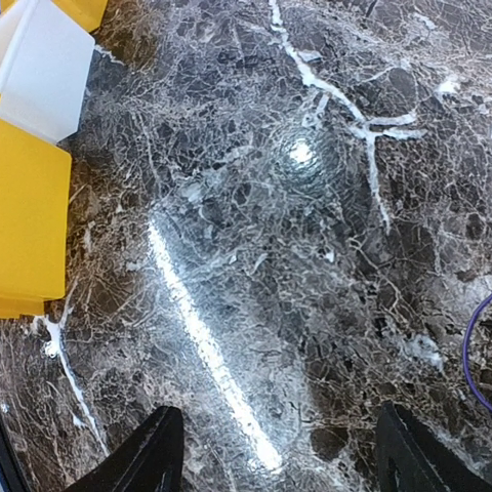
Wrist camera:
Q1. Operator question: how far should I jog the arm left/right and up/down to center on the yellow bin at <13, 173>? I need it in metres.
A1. 0.154 meters to the left and 0.056 meters up

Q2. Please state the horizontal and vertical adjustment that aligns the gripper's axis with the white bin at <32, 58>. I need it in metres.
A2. 0.165 meters to the left and 0.126 meters up

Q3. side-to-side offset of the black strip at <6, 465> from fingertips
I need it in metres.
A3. 0.229 meters to the left

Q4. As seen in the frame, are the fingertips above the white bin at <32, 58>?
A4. no

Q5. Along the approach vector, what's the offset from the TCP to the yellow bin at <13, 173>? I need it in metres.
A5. 0.101 meters

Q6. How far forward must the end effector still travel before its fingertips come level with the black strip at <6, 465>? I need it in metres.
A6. 0.032 meters

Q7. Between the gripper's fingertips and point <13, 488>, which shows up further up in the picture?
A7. the gripper's fingertips

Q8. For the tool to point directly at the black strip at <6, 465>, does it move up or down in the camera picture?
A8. down

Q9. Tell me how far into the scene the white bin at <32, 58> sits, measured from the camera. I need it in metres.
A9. 0.171 meters

